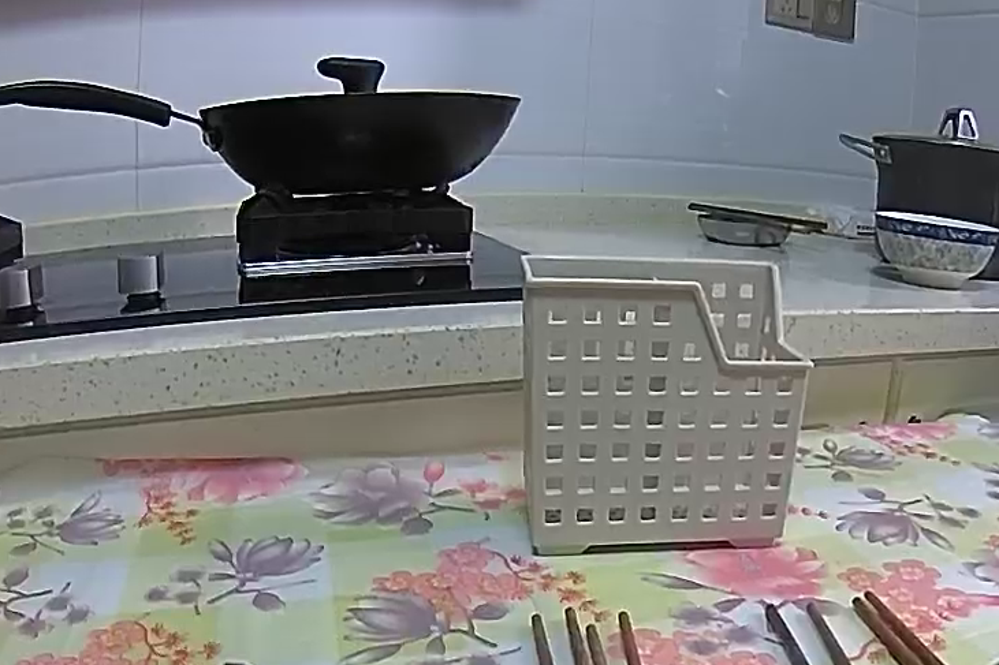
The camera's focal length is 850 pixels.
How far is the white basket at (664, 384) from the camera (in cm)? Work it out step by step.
Real span ≈ 14.4 cm
Edge pixels: (526, 405), (804, 401)
Apparent span = √((804 − 526)² + (405 − 401)²) = 278 px
Distance from the camera = focal length × real span ÷ apparent span = 850 × 14.4 ÷ 278 = 44.0 cm
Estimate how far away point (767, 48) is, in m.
1.193
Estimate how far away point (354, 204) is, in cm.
69.1
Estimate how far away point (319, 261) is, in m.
0.680
